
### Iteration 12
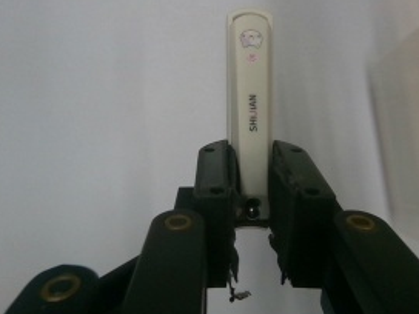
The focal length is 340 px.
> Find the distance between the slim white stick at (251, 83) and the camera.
~3.6 inches.
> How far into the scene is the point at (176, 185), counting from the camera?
~8.3 inches.

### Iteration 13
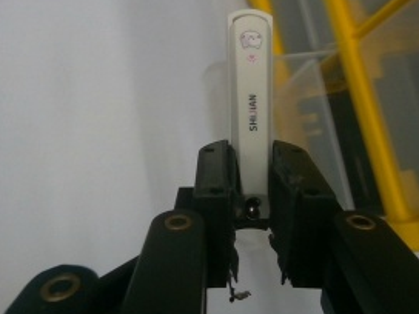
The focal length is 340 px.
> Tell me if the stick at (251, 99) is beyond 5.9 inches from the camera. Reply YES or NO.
NO.
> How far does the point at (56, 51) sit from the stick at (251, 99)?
~10.3 inches.
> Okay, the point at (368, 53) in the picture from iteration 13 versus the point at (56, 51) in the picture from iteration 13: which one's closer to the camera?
The point at (368, 53) in the picture from iteration 13.
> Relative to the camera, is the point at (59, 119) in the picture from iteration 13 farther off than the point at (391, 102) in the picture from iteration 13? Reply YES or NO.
YES.
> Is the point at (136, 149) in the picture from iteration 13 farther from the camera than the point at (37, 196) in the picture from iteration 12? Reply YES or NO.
YES.
